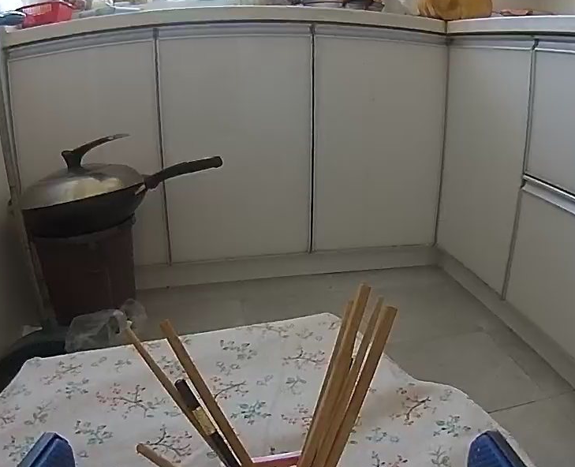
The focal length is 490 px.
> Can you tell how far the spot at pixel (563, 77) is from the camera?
Approximately 0.867 metres
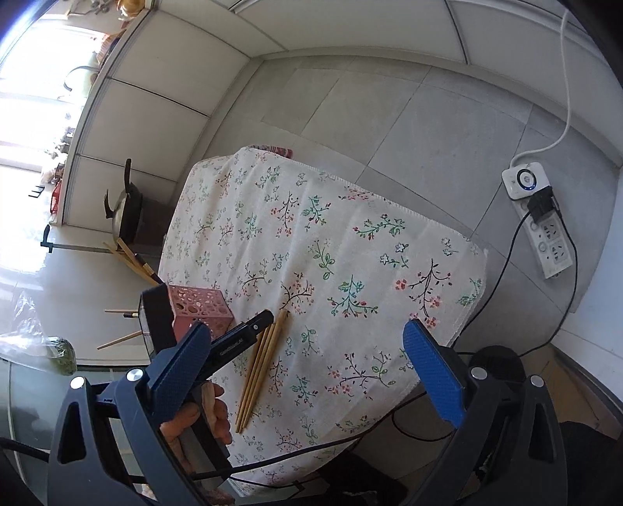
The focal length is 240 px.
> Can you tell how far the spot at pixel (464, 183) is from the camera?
Approximately 0.397 metres
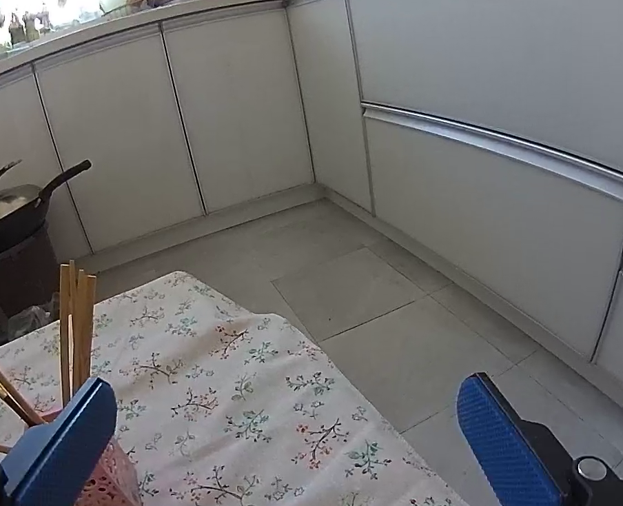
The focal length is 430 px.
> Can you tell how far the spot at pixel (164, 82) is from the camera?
Approximately 1.162 metres
